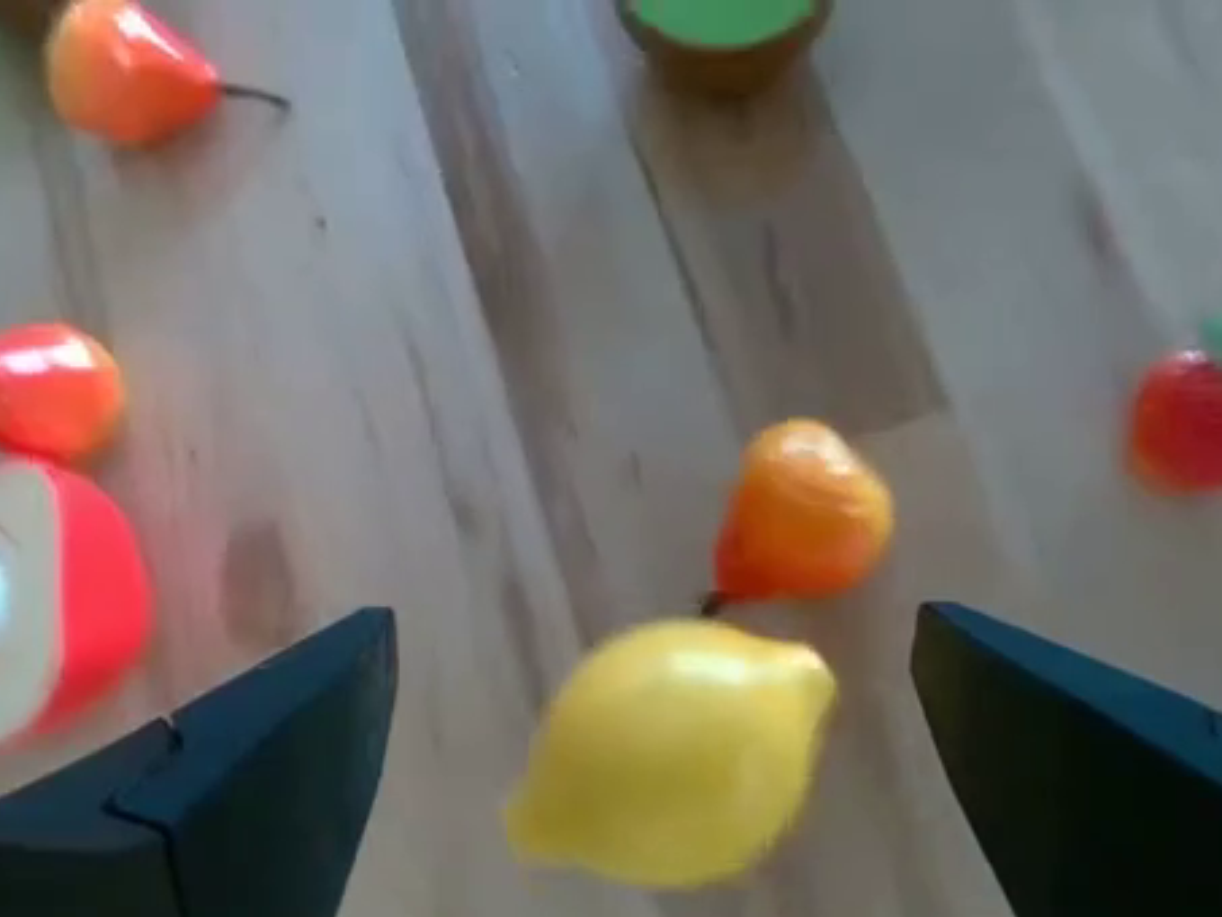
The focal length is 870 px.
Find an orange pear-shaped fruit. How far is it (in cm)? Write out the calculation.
Pixel: (802, 513)
Opposite edges: (805, 419), (805, 597)
Size in pixels = 597 - 419 = 178 px
Actual size ≈ 3.2 cm
Depth = focal length · actual size / size in pixels = 870 · 3.2 / 178 = 15.6 cm
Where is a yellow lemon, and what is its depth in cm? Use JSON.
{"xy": [673, 751], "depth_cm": 13.6}
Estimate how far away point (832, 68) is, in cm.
19.4
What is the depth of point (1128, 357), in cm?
17.5
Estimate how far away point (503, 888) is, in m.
0.176
